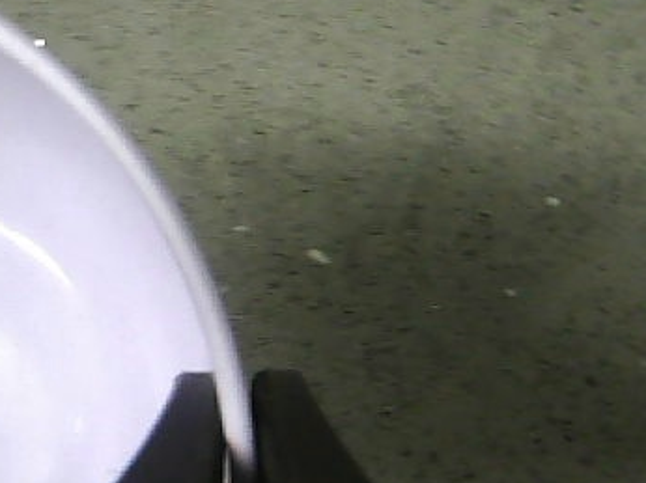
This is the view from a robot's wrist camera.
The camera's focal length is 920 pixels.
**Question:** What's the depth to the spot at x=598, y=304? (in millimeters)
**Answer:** 331 millimeters

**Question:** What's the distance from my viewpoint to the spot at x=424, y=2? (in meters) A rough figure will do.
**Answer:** 0.37 meters

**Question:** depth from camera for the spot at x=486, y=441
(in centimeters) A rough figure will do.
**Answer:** 32 centimeters

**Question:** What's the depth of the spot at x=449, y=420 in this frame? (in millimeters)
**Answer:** 327 millimeters

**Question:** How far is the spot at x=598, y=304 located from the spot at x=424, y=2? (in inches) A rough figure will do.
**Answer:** 5 inches

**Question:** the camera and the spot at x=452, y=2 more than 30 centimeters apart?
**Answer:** Yes

